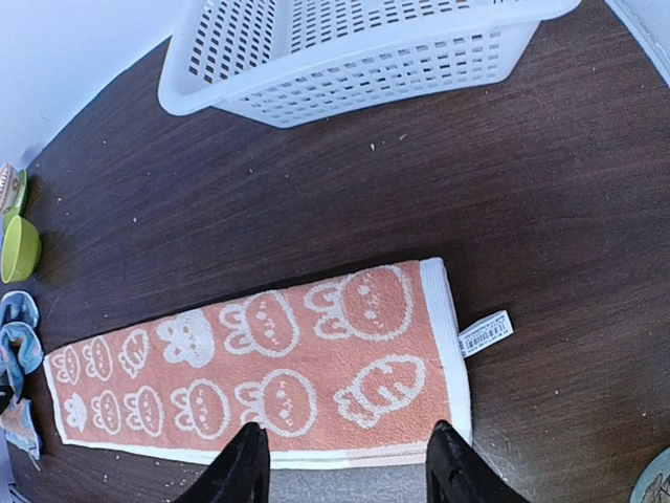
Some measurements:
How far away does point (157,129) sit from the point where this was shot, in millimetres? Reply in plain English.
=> It's 362 mm away.
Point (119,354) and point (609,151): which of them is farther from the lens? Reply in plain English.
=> Point (119,354), by depth.
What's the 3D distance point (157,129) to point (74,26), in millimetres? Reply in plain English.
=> It comes to 265 mm.
